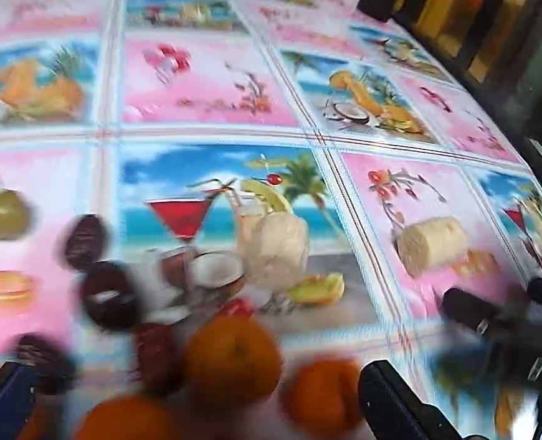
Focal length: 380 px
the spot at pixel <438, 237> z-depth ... 202 millimetres
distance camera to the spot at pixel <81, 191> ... 186 millimetres
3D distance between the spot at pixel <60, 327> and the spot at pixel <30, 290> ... 24 millimetres
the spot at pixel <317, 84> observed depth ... 332 millimetres
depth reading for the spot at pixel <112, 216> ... 181 millimetres
